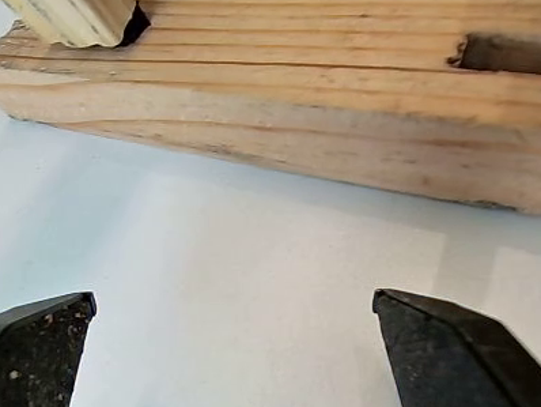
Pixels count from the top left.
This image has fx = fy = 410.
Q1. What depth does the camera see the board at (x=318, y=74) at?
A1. 13.4 cm

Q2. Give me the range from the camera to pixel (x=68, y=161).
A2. 17.5 cm

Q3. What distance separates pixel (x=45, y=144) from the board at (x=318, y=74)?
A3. 12.7 cm

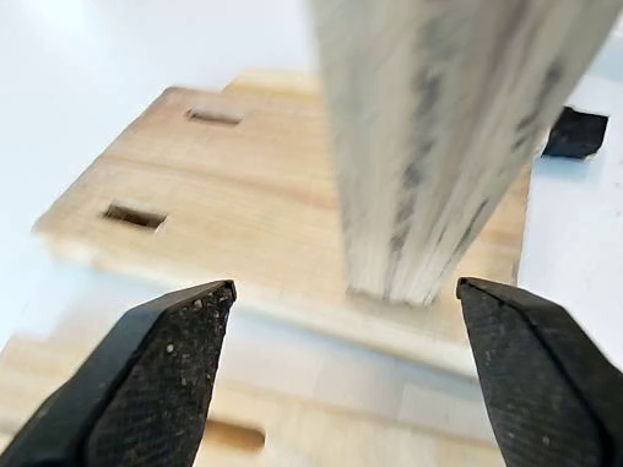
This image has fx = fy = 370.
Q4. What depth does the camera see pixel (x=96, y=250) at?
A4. 19.2 cm

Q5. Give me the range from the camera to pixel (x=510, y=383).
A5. 6.8 cm

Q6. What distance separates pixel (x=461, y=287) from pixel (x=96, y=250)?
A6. 17.6 cm

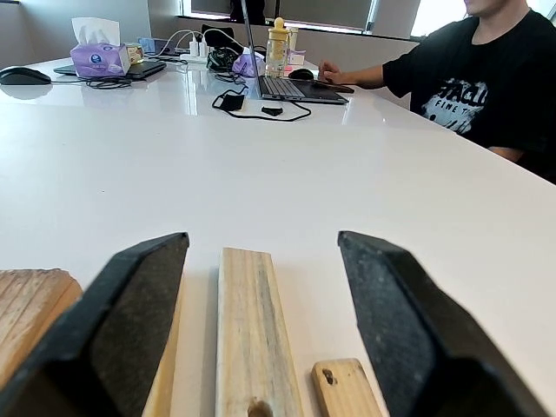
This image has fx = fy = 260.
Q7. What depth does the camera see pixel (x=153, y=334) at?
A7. 7.3 cm

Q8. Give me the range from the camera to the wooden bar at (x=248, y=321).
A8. 12.8 cm

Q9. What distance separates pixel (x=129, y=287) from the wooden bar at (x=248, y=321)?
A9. 7.6 cm

